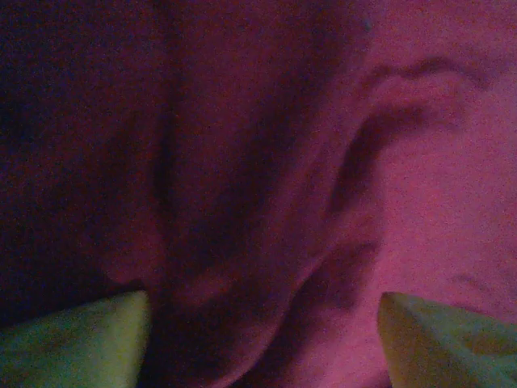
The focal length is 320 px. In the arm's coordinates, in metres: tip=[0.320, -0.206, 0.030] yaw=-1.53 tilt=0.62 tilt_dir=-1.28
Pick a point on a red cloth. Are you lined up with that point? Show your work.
Red cloth: at (268, 163)
Spot straight below the gripper: (248, 294)
Gap right in the picture ≈ 0.009 m
Gap up in the picture ≈ 0.041 m
Picture right, in the arm's axes = (cos(yaw), sin(yaw)) = (cos(-1.53), sin(-1.53)) = (0.041, -0.999)
Picture up, in the arm's axes = (-sin(yaw), cos(yaw)) = (0.999, 0.041)
Move = gap right × picture right + gap up × picture up = 0.009 × (0.041, -0.999) + 0.041 × (0.999, 0.041) = (0.041, -0.007) m
New position = tip + move = (0.320, -0.206) + (0.041, -0.007) = (0.361, -0.213) m
Length of the move = √(0.041² + (-0.007)²) = 0.042 m
Lined up (within 0.02 m)? 0.042 ≥ 0.02, so no
